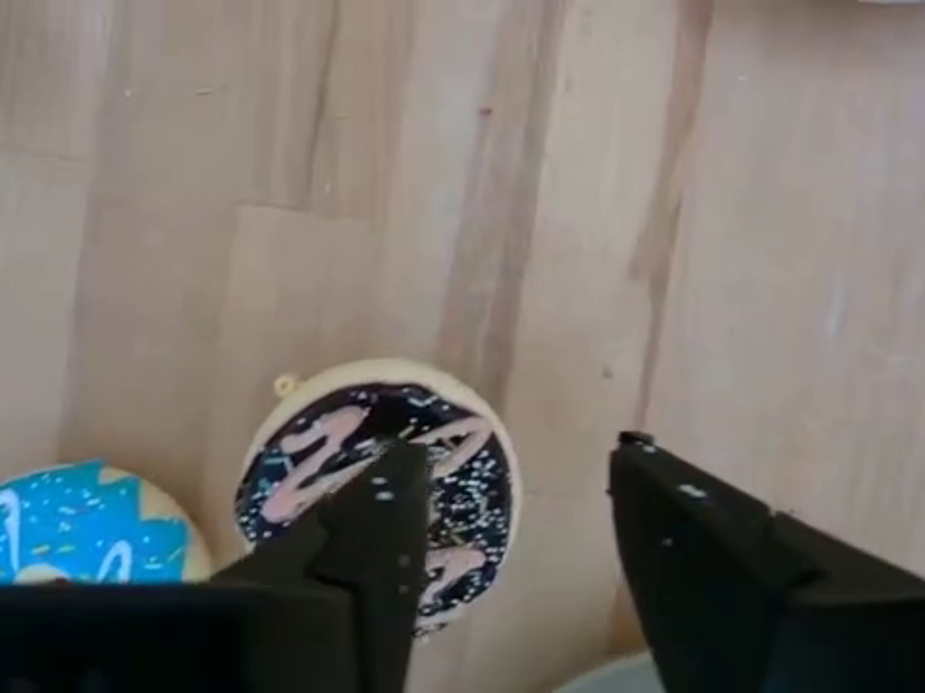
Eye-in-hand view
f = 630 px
What lateral offset separates the blue-iced donut seen at (62, 530) from the gripper's fingertips, in centimetres? Leave out the unit. Count left as positive. 12.0
End effector frame, image vertical: up or down toward the chocolate-sprinkled donut seen at (471, 505)? down
how far do the fingers have to go forward to get to the blue-iced donut seen at (62, 530)
(Unit: centimetres) Leave out the unit. 4.6
My hand camera: how far up or down to the blue-iced donut seen at (62, 530) from my aim, in centimetres? Leave out the unit. Use signs: + is up. -5.1
Tell me whether the jaws would still fall short of the chocolate-sprinkled donut seen at (471, 505) once pushed 7 cm along their axis. No
